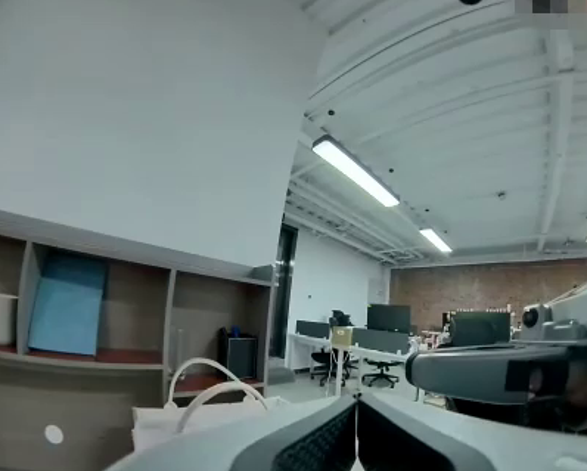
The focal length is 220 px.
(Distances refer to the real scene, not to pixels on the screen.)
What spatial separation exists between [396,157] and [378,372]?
3.526 m

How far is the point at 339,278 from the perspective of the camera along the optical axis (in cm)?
449.5

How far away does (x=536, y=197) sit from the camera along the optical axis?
191.6cm

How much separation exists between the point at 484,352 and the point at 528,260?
5368mm

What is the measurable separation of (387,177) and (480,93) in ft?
4.949

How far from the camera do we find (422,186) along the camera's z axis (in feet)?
8.700

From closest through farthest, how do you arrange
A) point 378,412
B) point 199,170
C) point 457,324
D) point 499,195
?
point 378,412 < point 199,170 < point 457,324 < point 499,195

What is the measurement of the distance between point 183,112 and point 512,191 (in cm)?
338.7

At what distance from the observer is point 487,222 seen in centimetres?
288.7

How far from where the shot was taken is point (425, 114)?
5.319 feet

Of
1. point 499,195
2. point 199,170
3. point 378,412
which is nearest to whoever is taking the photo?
point 378,412

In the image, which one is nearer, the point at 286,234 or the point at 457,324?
the point at 457,324

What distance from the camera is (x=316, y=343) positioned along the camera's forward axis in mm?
3097

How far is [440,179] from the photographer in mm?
2403

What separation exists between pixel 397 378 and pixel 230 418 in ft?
12.835

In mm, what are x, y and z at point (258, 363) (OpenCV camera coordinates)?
(-115, 354, 578)

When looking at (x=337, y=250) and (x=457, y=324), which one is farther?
(x=337, y=250)

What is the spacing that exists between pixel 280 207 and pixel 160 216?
1.335 ft

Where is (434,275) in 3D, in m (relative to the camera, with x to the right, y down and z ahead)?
(3.131, 0.807, 4.274)

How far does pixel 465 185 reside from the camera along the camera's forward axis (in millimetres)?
2335

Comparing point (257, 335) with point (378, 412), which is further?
point (257, 335)

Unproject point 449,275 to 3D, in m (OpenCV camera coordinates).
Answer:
(3.395, 0.771, 4.061)

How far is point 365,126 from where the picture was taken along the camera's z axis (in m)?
2.034
